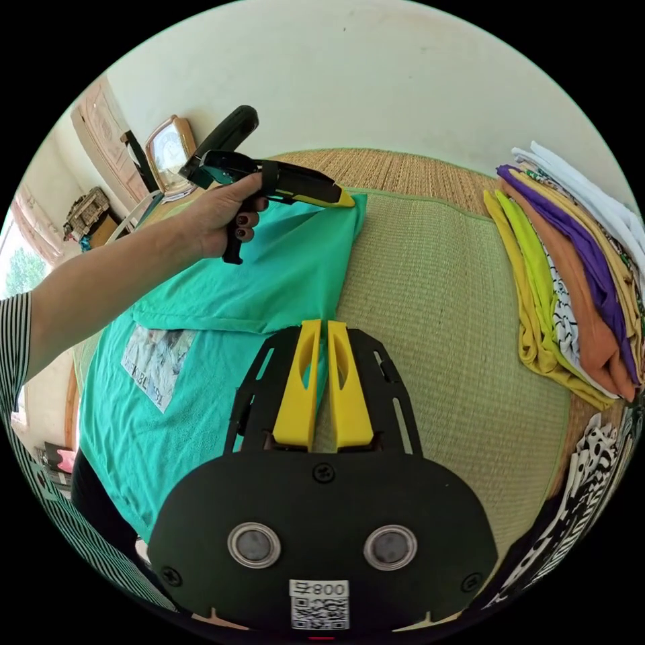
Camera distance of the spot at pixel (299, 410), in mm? 68 millimeters
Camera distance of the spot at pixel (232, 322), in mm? 235 millimeters
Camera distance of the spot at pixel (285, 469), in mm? 45 millimeters
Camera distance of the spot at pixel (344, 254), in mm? 228 millimeters
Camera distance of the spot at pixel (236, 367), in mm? 213 millimeters
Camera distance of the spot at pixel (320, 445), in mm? 166 millimeters
